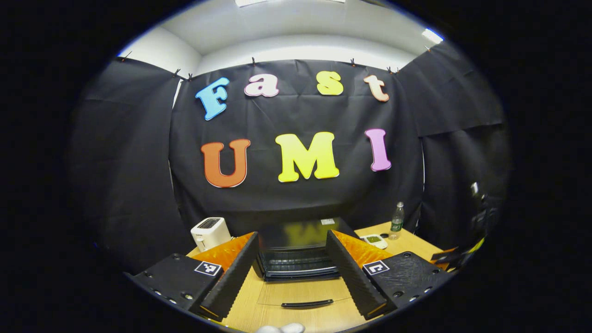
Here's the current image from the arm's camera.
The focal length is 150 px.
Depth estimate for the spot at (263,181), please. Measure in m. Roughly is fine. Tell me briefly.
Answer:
It's roughly 0.77 m from the lens.
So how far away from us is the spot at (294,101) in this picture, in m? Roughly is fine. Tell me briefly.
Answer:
It's roughly 0.80 m from the lens.
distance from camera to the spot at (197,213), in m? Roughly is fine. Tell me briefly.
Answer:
Estimated at 0.76 m.
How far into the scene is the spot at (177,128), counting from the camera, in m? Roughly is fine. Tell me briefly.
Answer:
Somewhere near 0.69 m.
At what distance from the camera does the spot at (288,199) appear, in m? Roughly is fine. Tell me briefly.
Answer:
Close to 0.77 m.
